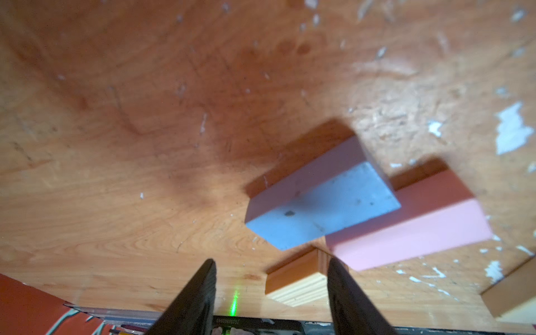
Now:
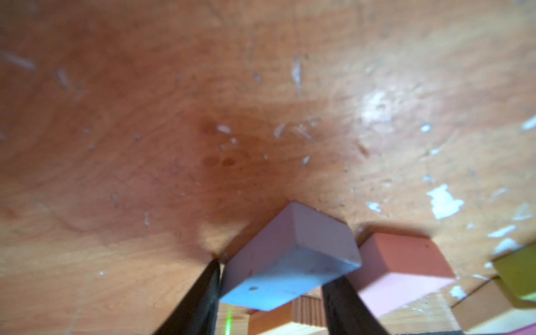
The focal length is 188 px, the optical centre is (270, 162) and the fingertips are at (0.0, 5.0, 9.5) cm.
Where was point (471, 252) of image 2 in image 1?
[524, 210]
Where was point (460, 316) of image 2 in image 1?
[491, 304]
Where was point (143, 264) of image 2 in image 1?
[184, 187]
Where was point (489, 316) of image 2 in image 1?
[529, 297]
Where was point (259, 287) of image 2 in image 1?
[295, 214]
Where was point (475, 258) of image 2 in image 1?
[525, 219]
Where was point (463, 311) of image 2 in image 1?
[495, 296]
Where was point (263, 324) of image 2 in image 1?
[284, 279]
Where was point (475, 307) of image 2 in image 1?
[513, 288]
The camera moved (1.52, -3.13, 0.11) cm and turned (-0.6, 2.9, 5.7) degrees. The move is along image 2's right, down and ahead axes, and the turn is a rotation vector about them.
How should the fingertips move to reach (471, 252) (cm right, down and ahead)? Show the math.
Match in image 1: (524, 210)
Lens distortion: small
With the camera's turn undone = (524, 210) rotated by (0.6, -2.9, -5.7) degrees = (501, 182)
Disparity in y = 182 - 252 = -70 px
Pixels from centre = 182 - 162 = 20 px
Depth = (focal length × move down - pixels from centre × move ahead) / disparity = (188 × (-3.13) - 20 × 0.11) / (-70) = (-588.44 - 2.2) / (-70) = -590.64 / (-70) = 8.4 cm
Right of the camera ≈ 9.0 cm
Down from the camera ≈ 3.8 cm
From the fingertips = (right, down, depth) - fingertips = (9.0, 3.8, 8.4) - (0.0, 5.0, 9.5) = (9.0, -1.2, -1.1) cm
Between the fingers? no
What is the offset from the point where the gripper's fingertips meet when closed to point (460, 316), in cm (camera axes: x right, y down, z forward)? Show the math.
Match in image 1: (491, 304)
Lens distortion: small
With the camera's turn undone = (491, 304) rotated by (0.6, -2.9, -5.7) degrees = (480, 272)
Disparity in y = 272 - 316 = -44 px
Pixels from centre = 272 - 162 = 110 px
Depth = (focal length × move down - pixels from centre × move ahead) / disparity = (188 × (-3.13) - 110 × 0.11) / (-44) = (-588.44 - 12.1) / (-44) = -600.54 / (-44) = 13.6 cm
Right of the camera ≈ 13.8 cm
Down from the camera ≈ 10.6 cm
From the fingertips = (right, down, depth) - fingertips = (13.8, 10.6, 13.6) - (0.0, 5.0, 9.5) = (13.8, 5.6, 4.1) cm
Between the fingers? no
